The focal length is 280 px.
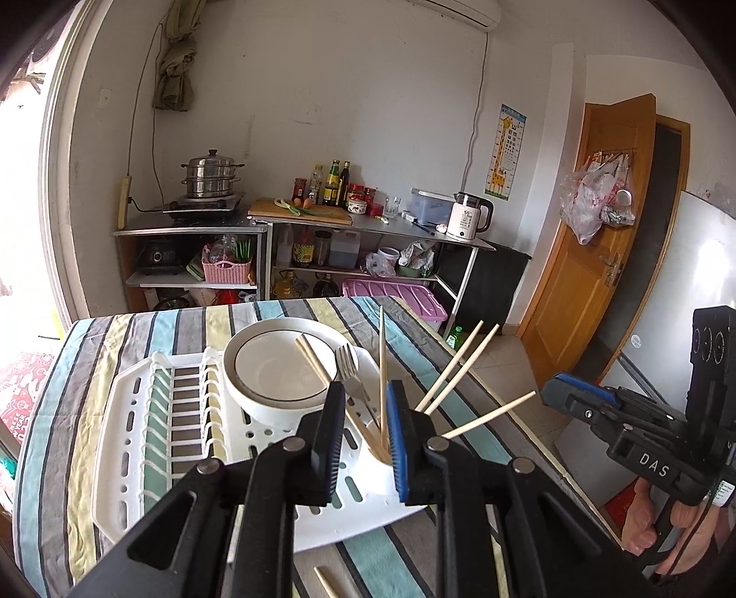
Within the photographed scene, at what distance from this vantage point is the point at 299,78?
1075 mm

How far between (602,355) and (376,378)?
69.90 inches

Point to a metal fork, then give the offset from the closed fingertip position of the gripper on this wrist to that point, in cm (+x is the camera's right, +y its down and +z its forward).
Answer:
[347,368], offset (-1.7, 2.3, 18.1)

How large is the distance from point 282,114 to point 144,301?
3.978ft

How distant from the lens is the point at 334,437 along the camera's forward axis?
0.086m

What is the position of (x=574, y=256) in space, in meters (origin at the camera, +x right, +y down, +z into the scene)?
(1.359, -0.384, 1.426)

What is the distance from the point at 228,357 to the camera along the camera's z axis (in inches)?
11.25

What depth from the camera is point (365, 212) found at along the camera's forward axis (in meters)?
1.446

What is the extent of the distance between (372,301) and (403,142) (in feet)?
4.067

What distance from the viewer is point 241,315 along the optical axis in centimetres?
47.9

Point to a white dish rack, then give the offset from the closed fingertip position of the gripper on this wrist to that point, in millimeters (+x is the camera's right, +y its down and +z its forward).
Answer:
(152, 441), offset (-236, 105, 97)

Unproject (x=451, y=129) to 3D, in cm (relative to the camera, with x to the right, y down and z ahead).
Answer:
(53.1, -112.7, 138.1)

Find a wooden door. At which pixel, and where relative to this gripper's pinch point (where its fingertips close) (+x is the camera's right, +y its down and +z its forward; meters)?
(598, 257), offset (1.306, -0.364, 1.016)

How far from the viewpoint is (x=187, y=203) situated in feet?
3.105

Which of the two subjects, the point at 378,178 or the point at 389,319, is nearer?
the point at 389,319

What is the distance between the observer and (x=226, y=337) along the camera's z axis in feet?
1.396

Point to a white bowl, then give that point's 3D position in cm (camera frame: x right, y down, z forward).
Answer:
(280,368), at (-10.0, 6.2, 32.8)

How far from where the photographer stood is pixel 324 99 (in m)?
1.172

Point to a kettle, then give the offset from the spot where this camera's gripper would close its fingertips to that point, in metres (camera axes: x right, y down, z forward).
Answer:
(468, 223), offset (0.508, -0.481, 1.118)

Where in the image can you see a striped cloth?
(77,368)

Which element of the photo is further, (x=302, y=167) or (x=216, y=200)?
(x=302, y=167)

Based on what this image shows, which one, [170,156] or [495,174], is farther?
[495,174]

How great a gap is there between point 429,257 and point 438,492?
1645 mm
